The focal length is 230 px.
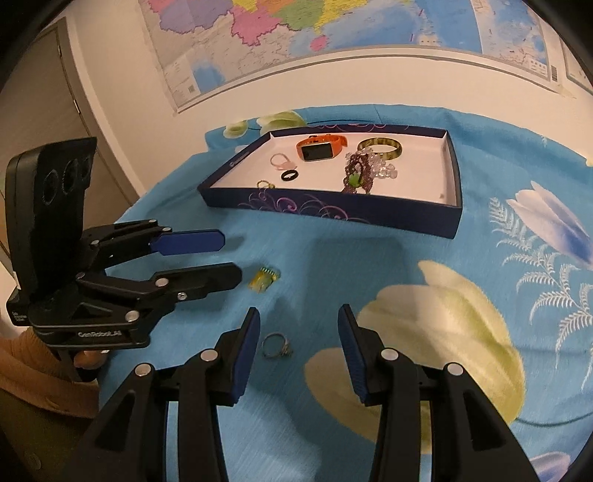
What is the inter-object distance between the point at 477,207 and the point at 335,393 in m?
0.204

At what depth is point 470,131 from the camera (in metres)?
0.239

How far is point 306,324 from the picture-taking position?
14.3 cm

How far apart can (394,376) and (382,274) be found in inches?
3.79

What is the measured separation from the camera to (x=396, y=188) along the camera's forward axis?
21.2 cm

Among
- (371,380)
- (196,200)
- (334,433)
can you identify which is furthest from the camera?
(196,200)

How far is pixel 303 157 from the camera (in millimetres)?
290

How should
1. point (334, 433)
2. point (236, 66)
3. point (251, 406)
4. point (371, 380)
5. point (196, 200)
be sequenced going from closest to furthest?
point (371, 380) → point (334, 433) → point (251, 406) → point (196, 200) → point (236, 66)

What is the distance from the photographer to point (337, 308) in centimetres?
14.5

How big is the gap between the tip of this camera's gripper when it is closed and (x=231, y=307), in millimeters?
65

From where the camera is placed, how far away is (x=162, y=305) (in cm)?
10.2

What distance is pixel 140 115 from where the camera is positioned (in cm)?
62.3

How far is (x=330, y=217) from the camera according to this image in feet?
0.669

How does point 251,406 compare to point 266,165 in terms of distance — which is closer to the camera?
point 251,406

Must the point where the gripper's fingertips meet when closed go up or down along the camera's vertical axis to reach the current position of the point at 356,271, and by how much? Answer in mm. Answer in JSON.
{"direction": "up", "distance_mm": 26}

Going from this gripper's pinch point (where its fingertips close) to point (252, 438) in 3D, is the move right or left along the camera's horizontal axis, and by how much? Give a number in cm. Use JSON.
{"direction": "left", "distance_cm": 2.7}

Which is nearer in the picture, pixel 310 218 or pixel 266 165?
pixel 310 218

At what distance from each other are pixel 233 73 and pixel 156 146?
0.569 metres

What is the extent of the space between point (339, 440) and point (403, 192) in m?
0.214

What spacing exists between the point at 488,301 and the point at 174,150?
0.945 metres

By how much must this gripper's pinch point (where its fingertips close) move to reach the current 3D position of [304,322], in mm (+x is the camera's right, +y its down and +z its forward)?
(3, 6, 15)

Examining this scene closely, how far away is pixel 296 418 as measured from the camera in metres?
0.103

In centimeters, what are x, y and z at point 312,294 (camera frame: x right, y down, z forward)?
(1.0, 2.7, 15.7)

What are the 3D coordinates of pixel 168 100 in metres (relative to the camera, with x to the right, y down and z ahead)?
(-0.414, -0.500, 0.514)

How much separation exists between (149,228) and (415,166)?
0.288 m

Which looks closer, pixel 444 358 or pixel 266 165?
pixel 444 358

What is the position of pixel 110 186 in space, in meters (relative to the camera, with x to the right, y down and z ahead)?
(-1.065, -0.397, 0.920)
